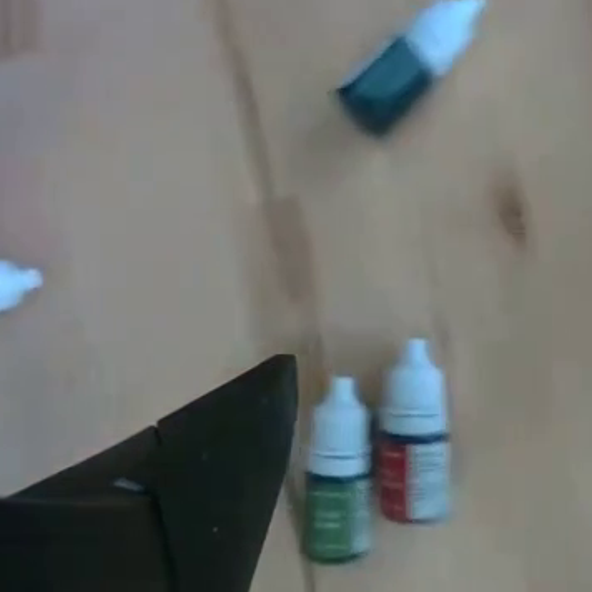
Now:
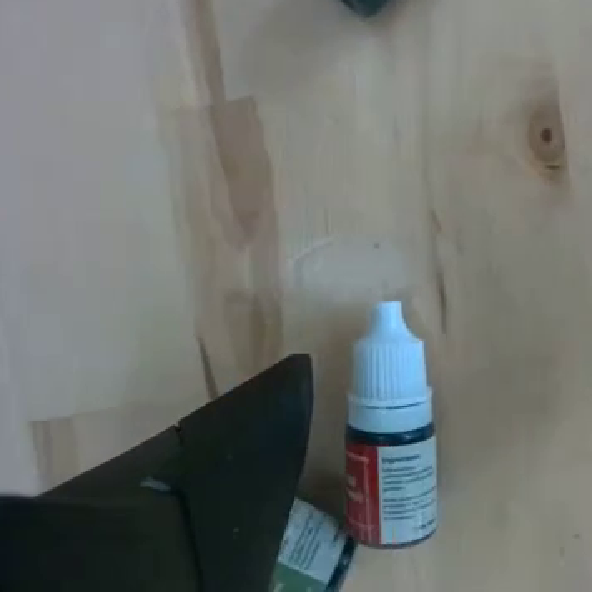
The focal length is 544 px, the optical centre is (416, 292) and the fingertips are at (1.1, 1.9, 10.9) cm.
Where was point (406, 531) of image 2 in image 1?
[429, 510]
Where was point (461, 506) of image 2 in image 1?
[473, 493]
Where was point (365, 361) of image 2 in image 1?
[397, 383]
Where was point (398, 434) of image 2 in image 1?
[424, 436]
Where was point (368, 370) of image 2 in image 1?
[400, 389]
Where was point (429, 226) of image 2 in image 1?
[430, 280]
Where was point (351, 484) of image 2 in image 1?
[387, 475]
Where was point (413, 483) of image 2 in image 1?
[433, 472]
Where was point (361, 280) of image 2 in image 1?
[385, 321]
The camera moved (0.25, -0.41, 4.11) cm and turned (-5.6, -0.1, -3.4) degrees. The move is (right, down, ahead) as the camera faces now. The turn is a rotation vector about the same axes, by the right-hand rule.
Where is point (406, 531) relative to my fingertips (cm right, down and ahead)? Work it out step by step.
Same point in image 1: (429, 510)
Lens distortion: small
Without the rotation = (429, 510) rotated by (5.6, 0.1, 3.4) degrees = (419, 451)
Shift in y = 451 - 531 = -80 px
Pixels from centre = 451 - 292 = 159 px
Depth = (focal length * move down - pixels from centre * move ahead) / shift = (544 * (-0.41) - 159 * 4.11) / (-80) = (-223.04 - 653.49) / (-80) = -876.53 / (-80) = 11.0 cm
Right of the camera = (x - centre x) * depth / focal length = (406 - 416) * 11.0 / 544 = -0.2 cm
Down from the camera = (y - centre y) * depth / focal length = (531 - 292) * 11.0 / 544 = 4.8 cm
Offset = (right, down, depth) - fingertips = (-0.2, 4.8, 11.0) - (1.1, 1.9, 10.9) = (-1.3, 2.9, 0.1) cm
Between the fingers? no
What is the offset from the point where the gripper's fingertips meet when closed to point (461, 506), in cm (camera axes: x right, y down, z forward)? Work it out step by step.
Same point in image 1: (473, 493)
Lens distortion: small
Without the rotation = (473, 493) rotated by (5.6, 0.1, 3.4) degrees = (462, 437)
Shift in y = 437 - 506 = -69 px
Pixels from centre = 437 - 292 = 145 px
Depth = (focal length * move down - pixels from centre * move ahead) / shift = (544 * (-0.41) - 145 * 4.11) / (-69) = (-223.04 - 595.95) / (-69) = -818.99 / (-69) = 11.9 cm
Right of the camera = (x - centre x) * depth / focal length = (461 - 416) * 11.9 / 544 = 1.0 cm
Down from the camera = (y - centre y) * depth / focal length = (506 - 292) * 11.9 / 544 = 4.7 cm
Offset = (right, down, depth) - fingertips = (1.0, 4.7, 11.9) - (1.1, 1.9, 10.9) = (-0.1, 2.8, 1.0) cm
Between the fingers? no
